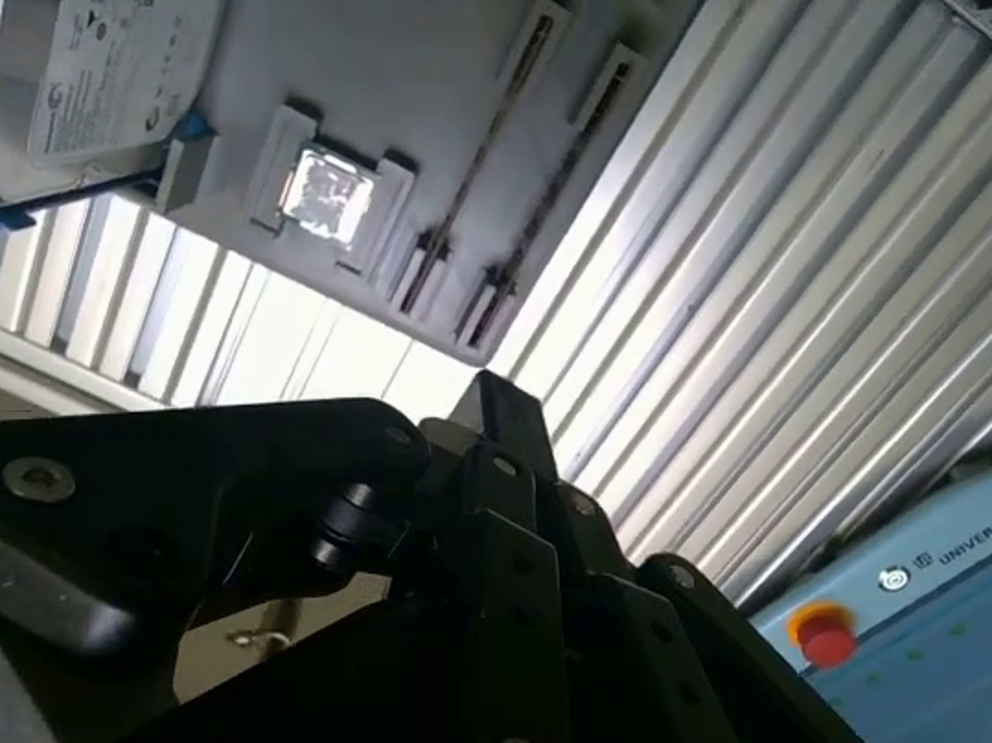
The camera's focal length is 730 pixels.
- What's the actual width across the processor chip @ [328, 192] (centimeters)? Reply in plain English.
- A gripper closing on the processor chip @ [328, 192] needs an opening of about 3.7 cm.
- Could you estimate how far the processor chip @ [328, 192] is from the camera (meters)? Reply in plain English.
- In camera coordinates, the processor chip @ [328, 192] has a depth of 0.323 m.
